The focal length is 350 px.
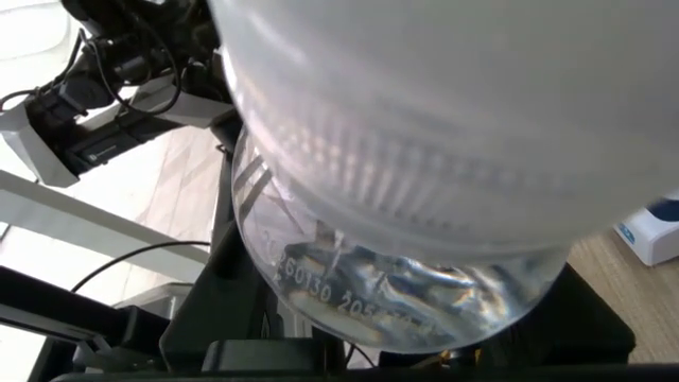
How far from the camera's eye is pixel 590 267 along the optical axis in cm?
29.1

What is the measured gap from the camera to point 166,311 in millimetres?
562

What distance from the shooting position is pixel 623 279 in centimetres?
27.3

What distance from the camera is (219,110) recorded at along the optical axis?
0.436 m

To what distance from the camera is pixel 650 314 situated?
252 millimetres

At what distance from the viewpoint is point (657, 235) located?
242mm

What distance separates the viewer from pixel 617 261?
0.918 ft
